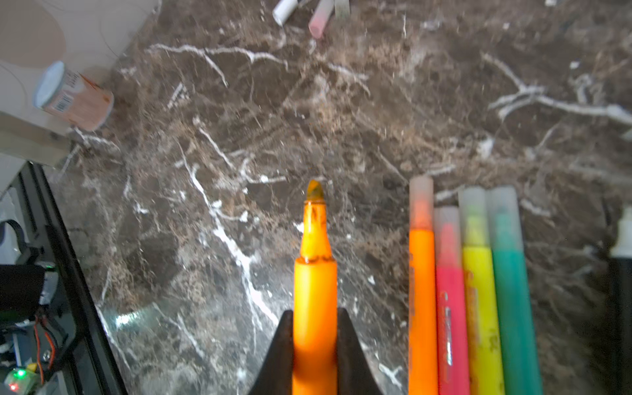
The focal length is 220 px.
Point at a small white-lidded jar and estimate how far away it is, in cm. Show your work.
Location: (73, 99)
Edges: (64, 119), (84, 76)
Size in the image = √((84 − 64)² + (119 − 76)²) = 47 px
True size ≈ 6.8 cm
Distance from the camera = focal length × true size ÷ size in the image = 220 × 6.8 ÷ 47 = 31.8 cm
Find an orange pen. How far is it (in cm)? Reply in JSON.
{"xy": [315, 260], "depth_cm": 7.4}
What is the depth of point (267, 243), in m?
0.198
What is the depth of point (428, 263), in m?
0.142
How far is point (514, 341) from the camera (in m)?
0.117
